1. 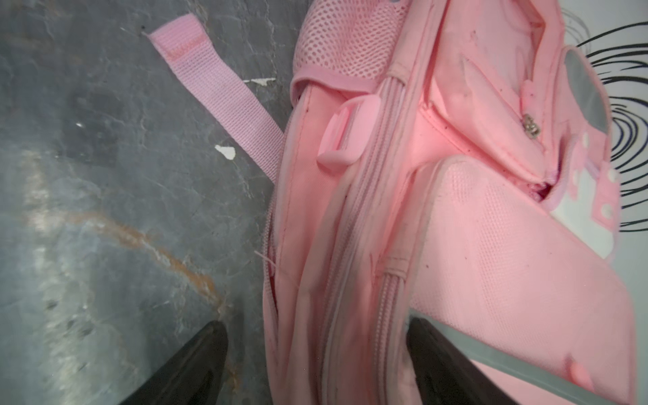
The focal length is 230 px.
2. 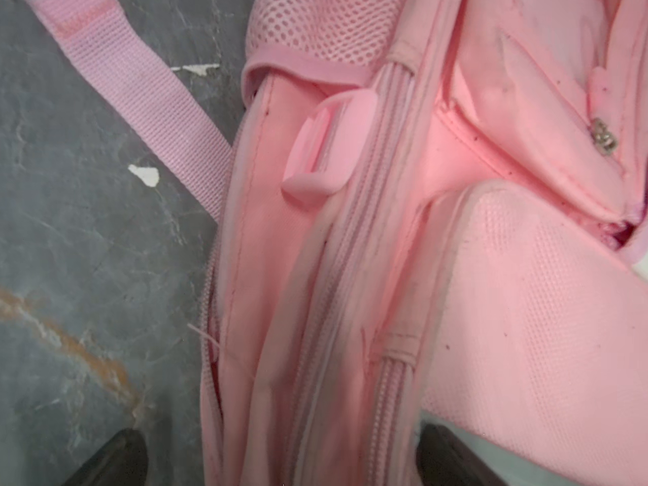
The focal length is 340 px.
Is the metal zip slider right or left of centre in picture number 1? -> right
